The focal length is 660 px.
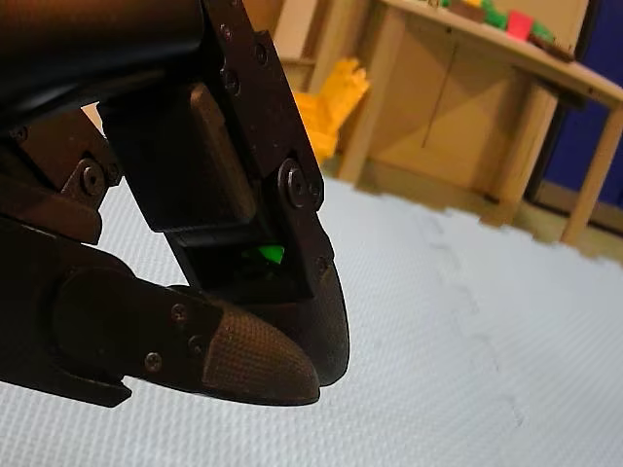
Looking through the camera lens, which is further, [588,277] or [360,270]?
[588,277]

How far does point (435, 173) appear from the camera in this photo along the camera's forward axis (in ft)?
9.770

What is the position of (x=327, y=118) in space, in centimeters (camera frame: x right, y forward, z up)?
(19.0, 194.7, 44.8)

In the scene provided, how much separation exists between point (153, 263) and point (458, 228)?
273mm

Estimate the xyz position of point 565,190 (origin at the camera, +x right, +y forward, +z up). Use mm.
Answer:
(1540, 3022, 392)

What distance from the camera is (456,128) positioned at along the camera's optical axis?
9.442 feet

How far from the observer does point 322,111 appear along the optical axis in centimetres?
200.4

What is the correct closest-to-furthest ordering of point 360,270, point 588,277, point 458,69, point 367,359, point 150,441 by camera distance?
point 150,441 → point 367,359 → point 360,270 → point 588,277 → point 458,69

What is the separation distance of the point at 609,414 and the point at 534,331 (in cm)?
8.7

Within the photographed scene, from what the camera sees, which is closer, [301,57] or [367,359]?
[367,359]

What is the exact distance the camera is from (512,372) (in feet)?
1.111

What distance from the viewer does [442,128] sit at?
288.5 centimetres

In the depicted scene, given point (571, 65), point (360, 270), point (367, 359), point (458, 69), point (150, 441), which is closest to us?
point (150, 441)

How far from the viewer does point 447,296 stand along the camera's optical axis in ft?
1.315

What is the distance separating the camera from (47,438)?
0.728ft

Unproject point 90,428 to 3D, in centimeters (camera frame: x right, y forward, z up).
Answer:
(-6.5, 23.3, -6.1)

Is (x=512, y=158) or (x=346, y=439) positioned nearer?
(x=346, y=439)

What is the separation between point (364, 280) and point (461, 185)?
277.0 centimetres

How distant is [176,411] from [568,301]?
1.069ft

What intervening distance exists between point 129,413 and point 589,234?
3.199 m

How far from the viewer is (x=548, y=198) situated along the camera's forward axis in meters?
3.057

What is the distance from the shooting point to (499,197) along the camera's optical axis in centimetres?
300.7

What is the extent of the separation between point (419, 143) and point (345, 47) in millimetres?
569
